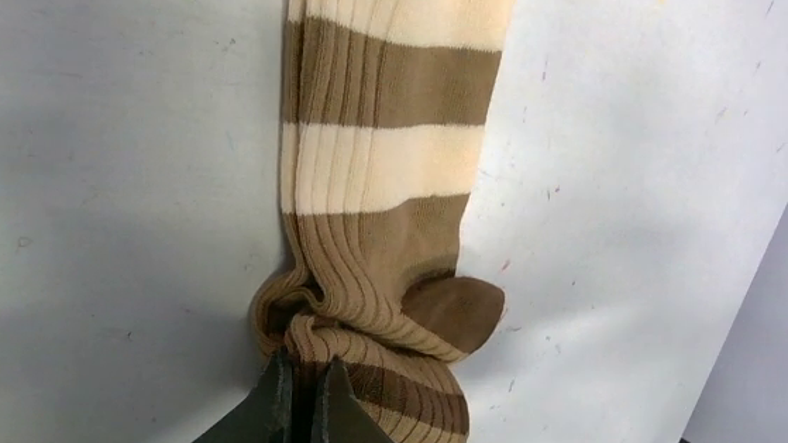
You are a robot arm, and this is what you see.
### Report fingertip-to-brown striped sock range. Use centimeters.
~8.8 cm

